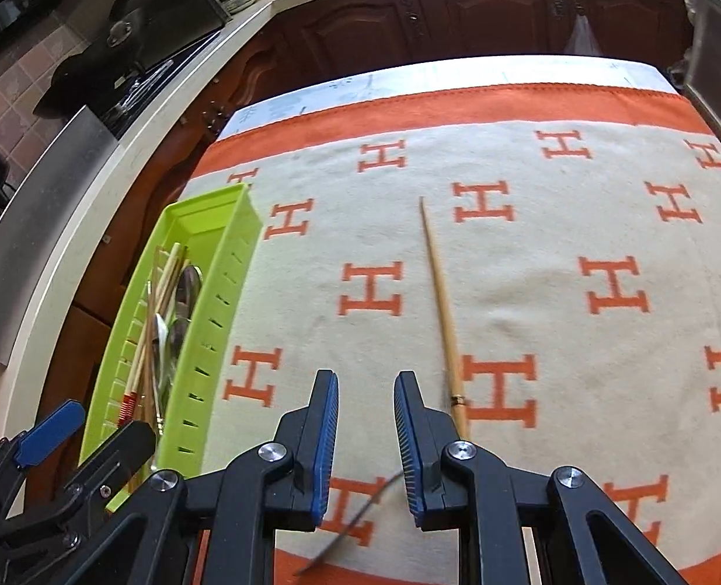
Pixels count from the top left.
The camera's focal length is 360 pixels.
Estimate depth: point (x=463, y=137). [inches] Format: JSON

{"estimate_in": 12.3}

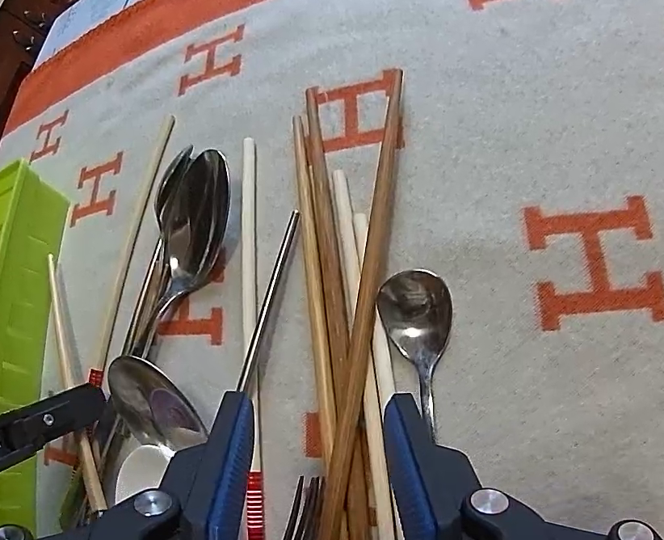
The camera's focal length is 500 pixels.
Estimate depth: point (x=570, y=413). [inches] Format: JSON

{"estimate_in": 5.6}

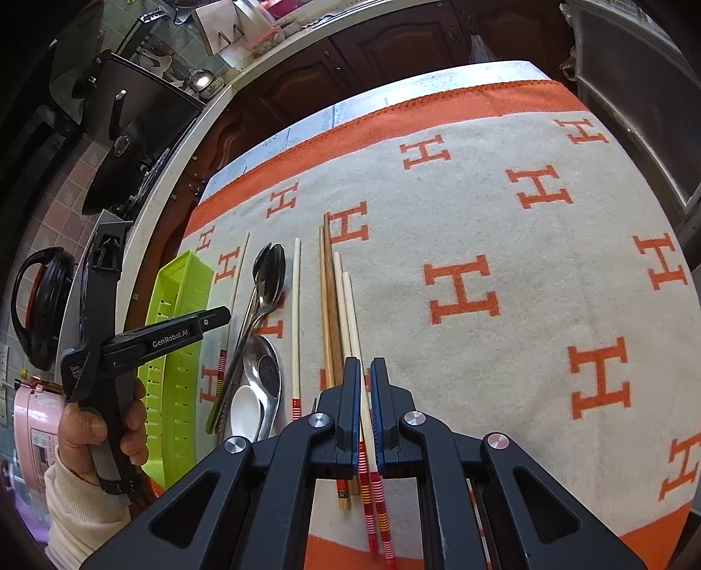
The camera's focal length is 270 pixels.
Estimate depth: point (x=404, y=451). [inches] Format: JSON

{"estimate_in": 2.6}

